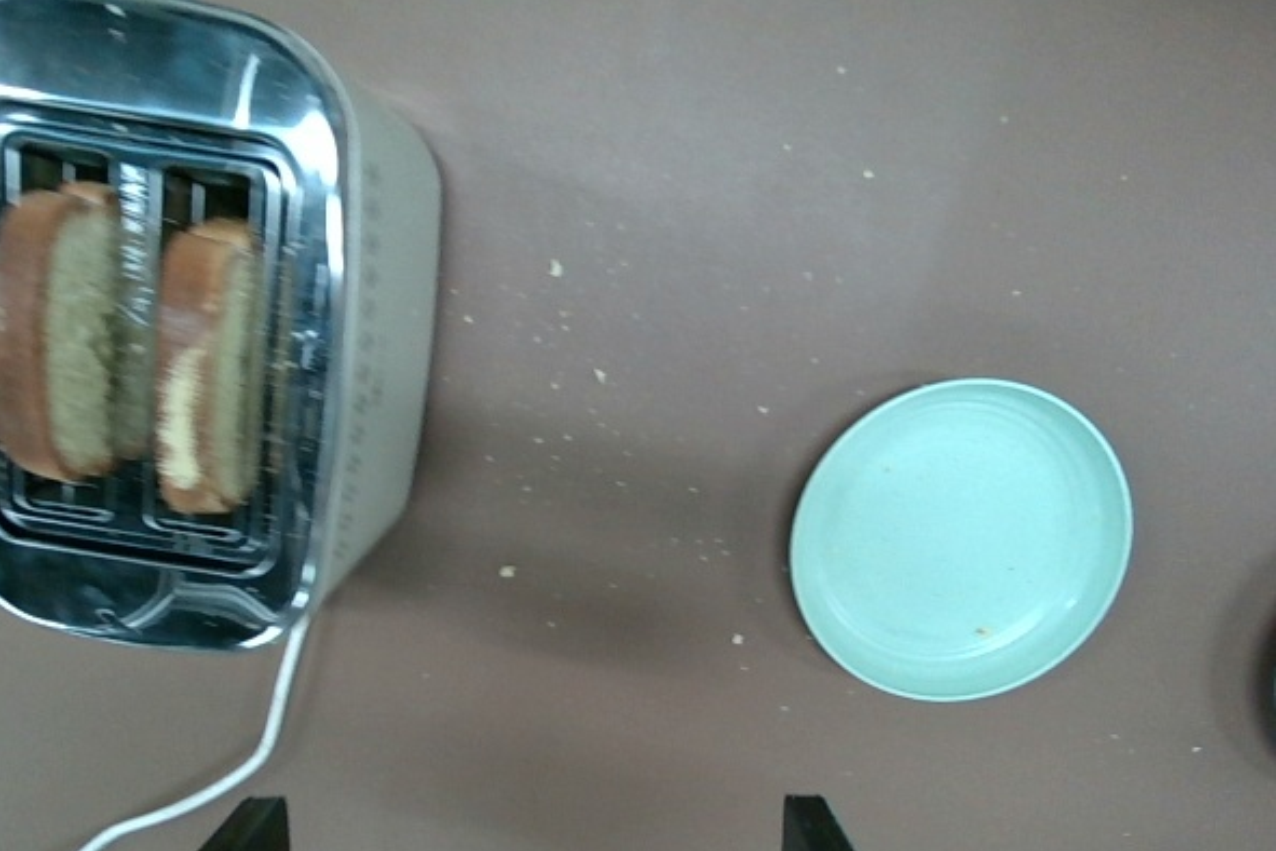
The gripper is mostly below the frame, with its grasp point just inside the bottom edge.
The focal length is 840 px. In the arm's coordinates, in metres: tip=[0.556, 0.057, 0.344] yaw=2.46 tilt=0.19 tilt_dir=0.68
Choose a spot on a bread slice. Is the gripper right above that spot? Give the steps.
Bread slice: at (50, 299)
Where the gripper would land: (597, 443)
Gap right in the picture ~ -0.170 m
Gap up in the picture ~ 0.097 m
Picture right, in the arm's axes = (cos(yaw), sin(yaw)) = (cos(2.46), sin(2.46)) = (-0.777, 0.630)
Picture up, in the arm's axes = (-sin(yaw), cos(yaw)) = (-0.630, -0.777)
Move = gap right * picture right + gap up * picture up = -0.170 * (-0.777, 0.630) + 0.097 * (-0.630, -0.777) = (0.071, -0.182) m
Target = tip + move = (0.556, 0.057) + (0.071, -0.182) = (0.627, -0.125) m
Distance to move = sqrt(0.071**2 + (-0.182)**2) = 0.195 m
Lined up (within 0.02 m)? 0.195 >= 0.02, so no
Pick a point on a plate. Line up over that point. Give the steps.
Plate: at (961, 532)
Where the gripper would land: (597, 443)
Gap right in the picture ~ 0.221 m
Gap up in the picture ~ -0.056 m
Picture right, in the arm's axes = (cos(yaw), sin(yaw)) = (cos(2.46), sin(2.46)) = (-0.777, 0.630)
Picture up, in the arm's axes = (-sin(yaw), cos(yaw)) = (-0.630, -0.777)
Move = gap right * picture right + gap up * picture up = 0.221 * (-0.777, 0.630) + (-0.056) * (-0.630, -0.777) = (-0.136, 0.183) m
Target = tip + move = (0.556, 0.057) + (-0.136, 0.183) = (0.420, 0.240) m
Distance to move = sqrt((-0.136)**2 + 0.183**2) = 0.228 m
Lined up to begin with (within 0.02 m)? 0.228 >= 0.02, so no
